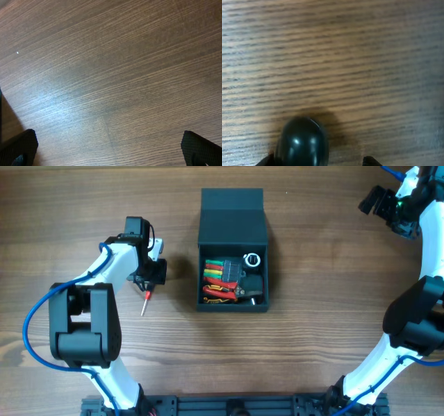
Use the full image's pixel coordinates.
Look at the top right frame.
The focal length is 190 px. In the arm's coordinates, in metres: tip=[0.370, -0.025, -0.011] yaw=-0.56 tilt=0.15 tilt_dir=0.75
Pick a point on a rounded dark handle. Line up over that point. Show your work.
Rounded dark handle: at (301, 153)
Spot straight below the gripper: (318, 165)
Offset right in the image ≈ -0.007 m
Offset up in the image ≈ 0.015 m
Image right, in the arm's axes = (cos(yaw), sin(yaw)) = (cos(-0.56), sin(-0.56)) = (0.847, -0.531)
Image up, in the arm's axes = (-sin(yaw), cos(yaw)) = (0.531, 0.847)
Move = offset right × image right + offset up × image up = -0.007 × (0.847, -0.531) + 0.015 × (0.531, 0.847) = (0.002, 0.016) m
Goal = tip + move = (0.370, -0.025) + (0.002, 0.016) = (0.372, -0.009) m
Distance to move = √(0.002² + 0.016²) = 0.016 m
Lined up to begin with (within 0.02 m)? 0.016 < 0.02, so yes
